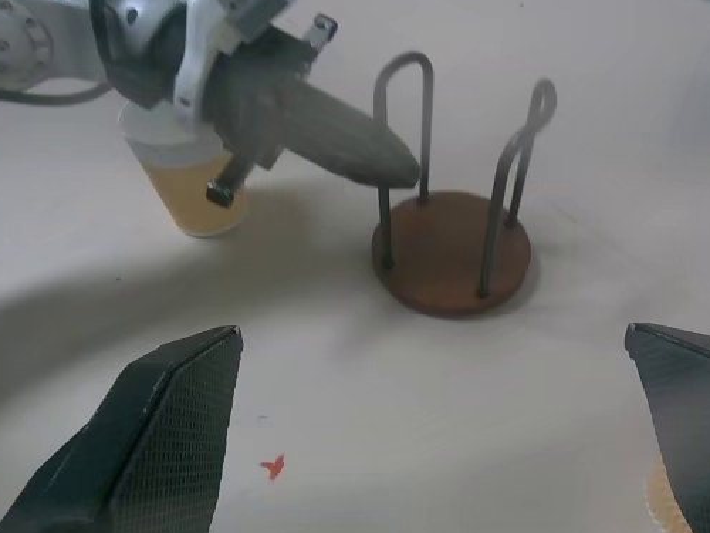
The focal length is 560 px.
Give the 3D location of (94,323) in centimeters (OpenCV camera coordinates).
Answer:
(-16.2, 3.6, 35.3)

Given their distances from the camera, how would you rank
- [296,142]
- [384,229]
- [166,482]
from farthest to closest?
1. [384,229]
2. [296,142]
3. [166,482]

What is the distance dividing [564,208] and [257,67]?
237mm

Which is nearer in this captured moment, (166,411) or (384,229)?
(166,411)

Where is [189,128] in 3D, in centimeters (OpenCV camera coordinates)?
(-7.7, -6.5, 27.0)

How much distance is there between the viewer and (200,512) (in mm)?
78

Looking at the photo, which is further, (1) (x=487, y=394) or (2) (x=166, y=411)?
(1) (x=487, y=394)

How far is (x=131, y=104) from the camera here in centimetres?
35.1

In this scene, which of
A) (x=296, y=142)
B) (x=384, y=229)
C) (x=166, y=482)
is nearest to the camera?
(x=166, y=482)

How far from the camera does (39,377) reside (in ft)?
1.090

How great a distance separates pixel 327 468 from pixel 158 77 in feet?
0.667

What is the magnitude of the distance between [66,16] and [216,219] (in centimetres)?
15.1

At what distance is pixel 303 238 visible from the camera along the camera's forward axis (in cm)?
38.3

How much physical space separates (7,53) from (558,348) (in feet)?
1.039

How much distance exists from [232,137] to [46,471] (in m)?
0.220

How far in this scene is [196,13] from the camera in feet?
0.773

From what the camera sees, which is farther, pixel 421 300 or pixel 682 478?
pixel 421 300

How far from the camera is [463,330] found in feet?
1.072

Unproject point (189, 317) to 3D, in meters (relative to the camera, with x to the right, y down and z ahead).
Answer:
(-0.101, 0.032, 0.349)

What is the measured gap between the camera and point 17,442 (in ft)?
1.007

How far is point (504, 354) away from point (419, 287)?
65 mm

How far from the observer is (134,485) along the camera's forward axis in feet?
0.203

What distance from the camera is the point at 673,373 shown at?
0.084 m
